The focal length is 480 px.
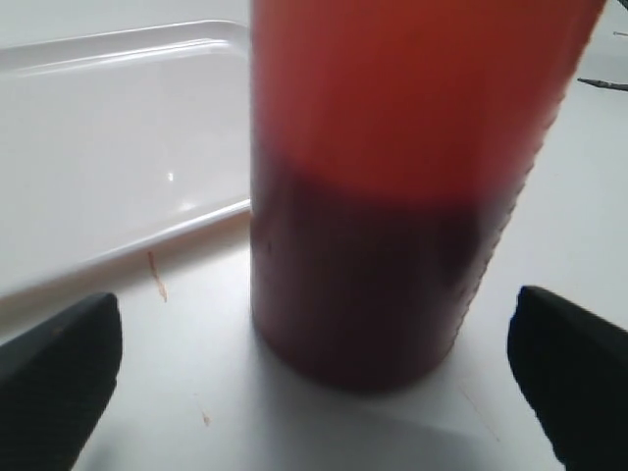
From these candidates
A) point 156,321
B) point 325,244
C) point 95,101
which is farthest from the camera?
point 95,101

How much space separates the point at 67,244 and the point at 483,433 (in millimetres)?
155

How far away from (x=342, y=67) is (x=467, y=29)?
2.0cm

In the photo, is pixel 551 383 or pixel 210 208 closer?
pixel 551 383

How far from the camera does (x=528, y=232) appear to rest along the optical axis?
0.684ft

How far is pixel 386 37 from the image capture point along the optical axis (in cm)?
7.7

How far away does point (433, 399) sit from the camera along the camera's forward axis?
0.144 m

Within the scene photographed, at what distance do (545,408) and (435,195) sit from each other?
0.048 meters

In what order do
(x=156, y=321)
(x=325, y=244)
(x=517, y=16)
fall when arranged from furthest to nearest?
(x=156, y=321) > (x=325, y=244) > (x=517, y=16)

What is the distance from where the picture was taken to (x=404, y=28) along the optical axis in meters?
0.075

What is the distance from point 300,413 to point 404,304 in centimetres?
4.7

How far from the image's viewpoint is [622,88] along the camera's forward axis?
0.332 meters

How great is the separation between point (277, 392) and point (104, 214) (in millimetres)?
106

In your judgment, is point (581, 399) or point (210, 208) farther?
point (210, 208)

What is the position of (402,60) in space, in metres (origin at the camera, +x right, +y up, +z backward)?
(0.015, 0.025, -0.078)

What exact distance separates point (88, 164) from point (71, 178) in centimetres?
1.2

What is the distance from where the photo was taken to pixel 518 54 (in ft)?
0.263

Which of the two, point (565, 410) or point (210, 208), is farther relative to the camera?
point (210, 208)

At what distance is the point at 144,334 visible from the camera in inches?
6.07

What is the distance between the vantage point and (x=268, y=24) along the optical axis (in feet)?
0.298

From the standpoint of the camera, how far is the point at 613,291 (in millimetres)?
185

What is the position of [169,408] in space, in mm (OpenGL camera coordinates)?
(-40, -54, -136)

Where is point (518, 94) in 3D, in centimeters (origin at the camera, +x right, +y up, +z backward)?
(3.6, 2.1, -8.6)
